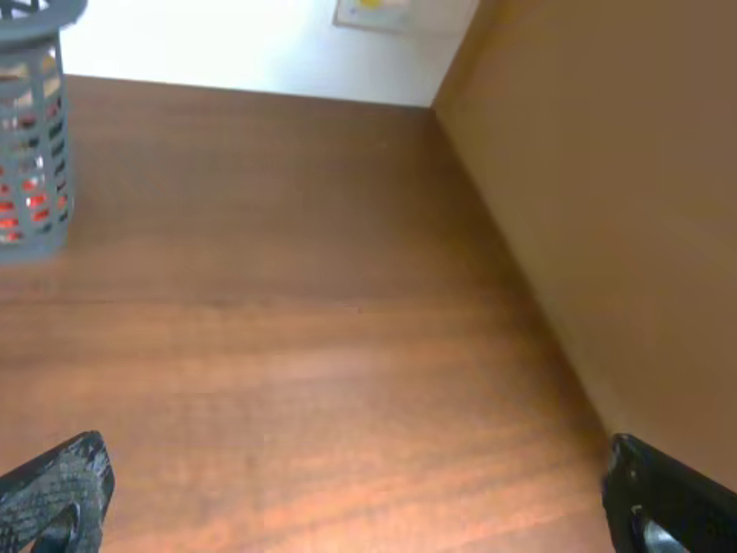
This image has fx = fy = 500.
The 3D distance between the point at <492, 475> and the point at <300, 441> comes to 8 in.
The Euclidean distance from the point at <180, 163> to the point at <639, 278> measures 24 in.
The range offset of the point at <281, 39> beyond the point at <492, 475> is 9 in.
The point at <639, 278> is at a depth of 23 in.
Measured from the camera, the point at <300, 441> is 19 in away.
